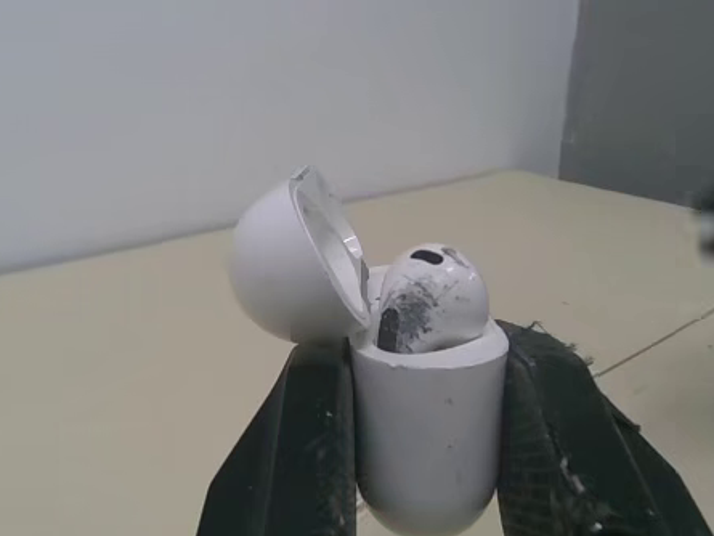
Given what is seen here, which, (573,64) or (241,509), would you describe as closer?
(241,509)

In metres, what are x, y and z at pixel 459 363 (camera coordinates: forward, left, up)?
(0.074, -0.012, -0.011)

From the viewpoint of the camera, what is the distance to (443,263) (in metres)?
0.080

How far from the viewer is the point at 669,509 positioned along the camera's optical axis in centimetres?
6.0

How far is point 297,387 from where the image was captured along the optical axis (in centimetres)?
7.2

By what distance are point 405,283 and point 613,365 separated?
337 millimetres

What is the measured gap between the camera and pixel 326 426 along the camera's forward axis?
67 millimetres

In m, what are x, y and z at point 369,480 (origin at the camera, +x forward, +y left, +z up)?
(0.082, -0.002, -0.028)

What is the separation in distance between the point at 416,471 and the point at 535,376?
1.9cm

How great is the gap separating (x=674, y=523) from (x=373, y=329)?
0.129 ft

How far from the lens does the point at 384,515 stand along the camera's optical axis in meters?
0.082

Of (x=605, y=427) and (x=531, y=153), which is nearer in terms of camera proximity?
(x=605, y=427)

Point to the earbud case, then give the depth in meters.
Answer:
(429,422), 0.076 meters

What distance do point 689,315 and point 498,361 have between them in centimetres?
41.8

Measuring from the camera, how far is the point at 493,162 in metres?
0.887

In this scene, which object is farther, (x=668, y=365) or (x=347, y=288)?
(x=668, y=365)

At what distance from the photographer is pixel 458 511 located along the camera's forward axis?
8.0cm

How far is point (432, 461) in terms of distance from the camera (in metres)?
0.078
